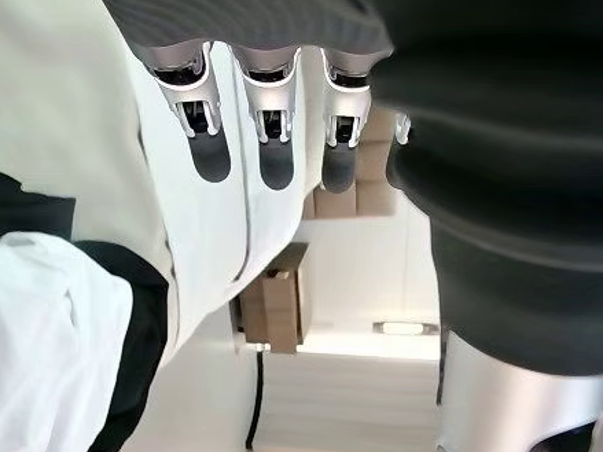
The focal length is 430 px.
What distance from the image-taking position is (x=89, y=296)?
0.343 m

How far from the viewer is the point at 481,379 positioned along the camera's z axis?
0.062 meters

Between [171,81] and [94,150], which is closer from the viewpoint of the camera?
[171,81]

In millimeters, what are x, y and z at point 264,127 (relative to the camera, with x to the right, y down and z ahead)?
(-13, -35, 161)

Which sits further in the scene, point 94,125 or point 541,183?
point 94,125

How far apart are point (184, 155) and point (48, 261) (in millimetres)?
398

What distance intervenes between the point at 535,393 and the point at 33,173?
0.447 m

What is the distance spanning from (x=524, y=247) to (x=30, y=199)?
43.1 cm

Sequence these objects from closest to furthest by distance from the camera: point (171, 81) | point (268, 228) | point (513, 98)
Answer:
1. point (513, 98)
2. point (171, 81)
3. point (268, 228)

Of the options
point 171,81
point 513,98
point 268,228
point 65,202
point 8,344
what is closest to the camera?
point 513,98

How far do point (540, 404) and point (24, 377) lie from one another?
324 millimetres

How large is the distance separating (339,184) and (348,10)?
0.401 feet

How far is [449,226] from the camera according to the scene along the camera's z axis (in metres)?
0.057

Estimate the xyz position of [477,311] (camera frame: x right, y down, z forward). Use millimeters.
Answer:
(25, 12, 59)

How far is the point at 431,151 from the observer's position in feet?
0.202

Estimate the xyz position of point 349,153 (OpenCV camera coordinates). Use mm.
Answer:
(20, -28, 173)

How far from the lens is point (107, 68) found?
1.663 ft

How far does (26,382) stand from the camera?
282 mm

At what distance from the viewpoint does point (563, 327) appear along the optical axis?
0.053 metres

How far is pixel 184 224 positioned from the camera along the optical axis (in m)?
0.679

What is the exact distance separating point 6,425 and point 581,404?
34.2cm

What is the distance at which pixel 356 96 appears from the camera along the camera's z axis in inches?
5.74

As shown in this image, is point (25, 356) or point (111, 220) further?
point (111, 220)
